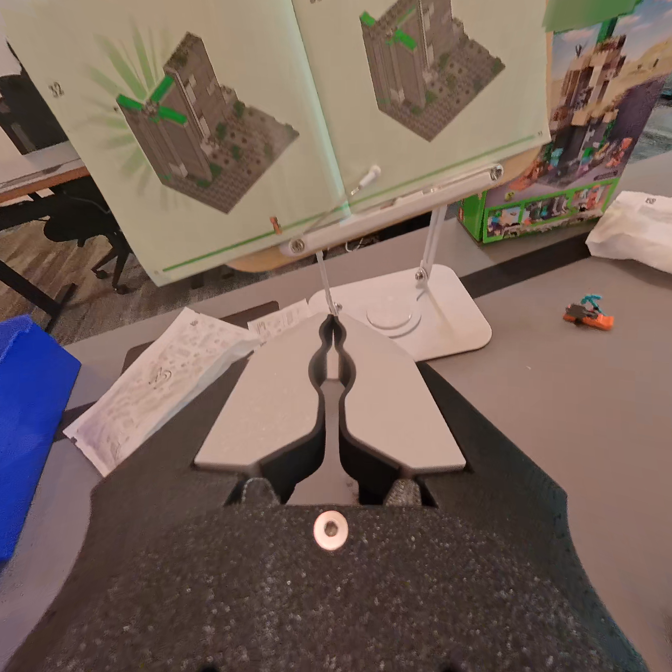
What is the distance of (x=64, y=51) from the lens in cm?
18.4

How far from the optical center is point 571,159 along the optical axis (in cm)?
37.7

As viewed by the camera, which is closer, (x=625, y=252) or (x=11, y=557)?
(x=11, y=557)

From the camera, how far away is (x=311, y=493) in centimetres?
27.6

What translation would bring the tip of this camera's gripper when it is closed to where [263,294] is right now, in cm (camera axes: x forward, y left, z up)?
(34.1, 12.4, 6.2)

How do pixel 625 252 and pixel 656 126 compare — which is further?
pixel 656 126

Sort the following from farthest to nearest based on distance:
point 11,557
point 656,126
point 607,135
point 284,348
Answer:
point 656,126 > point 607,135 > point 11,557 > point 284,348

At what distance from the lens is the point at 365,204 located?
9.84 inches

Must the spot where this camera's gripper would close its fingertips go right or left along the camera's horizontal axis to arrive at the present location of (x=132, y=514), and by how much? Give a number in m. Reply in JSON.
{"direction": "left", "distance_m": 0.038}

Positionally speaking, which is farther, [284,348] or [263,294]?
[263,294]

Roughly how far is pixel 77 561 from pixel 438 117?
12.53 inches

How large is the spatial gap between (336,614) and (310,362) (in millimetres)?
63

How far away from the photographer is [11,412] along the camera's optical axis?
33.0cm

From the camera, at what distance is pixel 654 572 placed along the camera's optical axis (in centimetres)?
20.1

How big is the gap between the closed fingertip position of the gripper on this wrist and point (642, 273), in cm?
45.8

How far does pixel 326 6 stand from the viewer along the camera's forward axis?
0.195m

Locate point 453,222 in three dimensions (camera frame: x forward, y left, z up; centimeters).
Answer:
(51.1, -21.3, 20.7)

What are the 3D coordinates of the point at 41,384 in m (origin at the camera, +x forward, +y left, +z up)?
(0.378, 0.396, -0.066)

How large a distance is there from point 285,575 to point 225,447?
0.102 feet

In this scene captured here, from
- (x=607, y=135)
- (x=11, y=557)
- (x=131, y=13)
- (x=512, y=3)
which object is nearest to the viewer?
(x=131, y=13)

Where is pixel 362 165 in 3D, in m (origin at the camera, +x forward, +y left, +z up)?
(0.237, -0.023, 0.144)

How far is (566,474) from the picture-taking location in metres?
0.246

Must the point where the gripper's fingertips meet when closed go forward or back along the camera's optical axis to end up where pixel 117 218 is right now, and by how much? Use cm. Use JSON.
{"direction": "forward", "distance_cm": 8.3}

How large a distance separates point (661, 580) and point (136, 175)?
48.1cm

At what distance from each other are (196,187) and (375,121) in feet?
0.495

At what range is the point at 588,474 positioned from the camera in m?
0.243

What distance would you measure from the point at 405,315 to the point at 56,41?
0.376 meters
